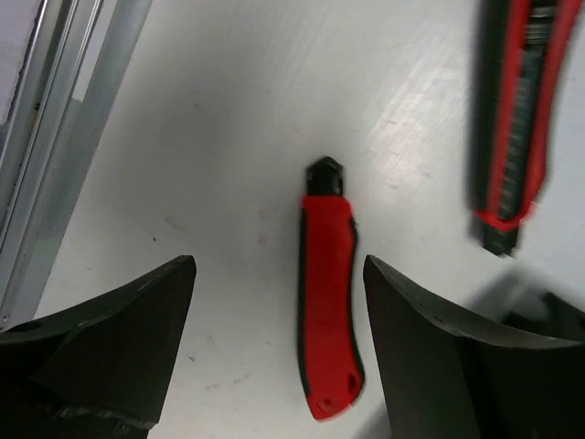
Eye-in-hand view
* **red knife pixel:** (326, 306)
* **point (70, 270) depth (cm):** 22.5
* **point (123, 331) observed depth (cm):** 8.8
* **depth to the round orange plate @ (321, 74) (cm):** No round orange plate in view
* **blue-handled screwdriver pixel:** Blue-handled screwdriver not visible
